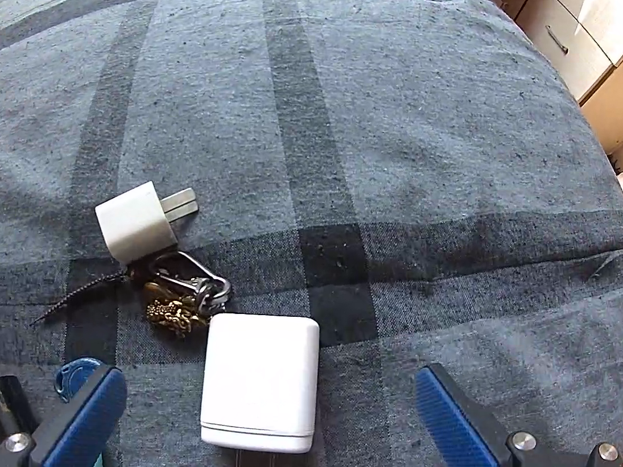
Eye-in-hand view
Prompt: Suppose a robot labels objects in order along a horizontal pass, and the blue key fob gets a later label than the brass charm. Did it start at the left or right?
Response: Right

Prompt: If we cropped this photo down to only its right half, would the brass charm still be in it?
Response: No

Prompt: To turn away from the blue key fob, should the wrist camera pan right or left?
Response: Right

